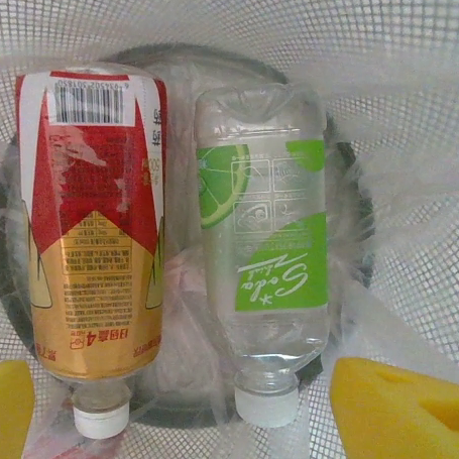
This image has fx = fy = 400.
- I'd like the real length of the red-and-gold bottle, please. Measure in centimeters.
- ~18.3 cm
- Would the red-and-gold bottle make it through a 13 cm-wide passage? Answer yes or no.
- yes
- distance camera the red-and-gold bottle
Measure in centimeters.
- ~17.2 cm
